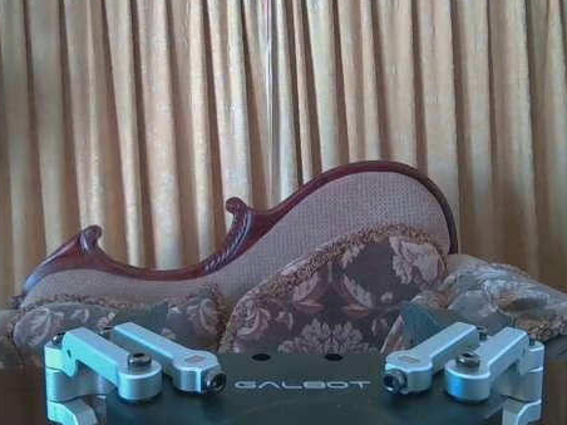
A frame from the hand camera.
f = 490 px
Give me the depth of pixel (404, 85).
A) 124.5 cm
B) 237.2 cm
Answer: B
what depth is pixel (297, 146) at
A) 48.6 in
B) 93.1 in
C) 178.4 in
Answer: B
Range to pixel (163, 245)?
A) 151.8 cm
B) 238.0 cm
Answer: B
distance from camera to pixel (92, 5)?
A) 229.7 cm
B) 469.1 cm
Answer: A
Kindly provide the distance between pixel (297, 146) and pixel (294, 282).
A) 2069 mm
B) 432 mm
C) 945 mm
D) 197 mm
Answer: C
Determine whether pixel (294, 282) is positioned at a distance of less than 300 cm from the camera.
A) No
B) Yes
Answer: B
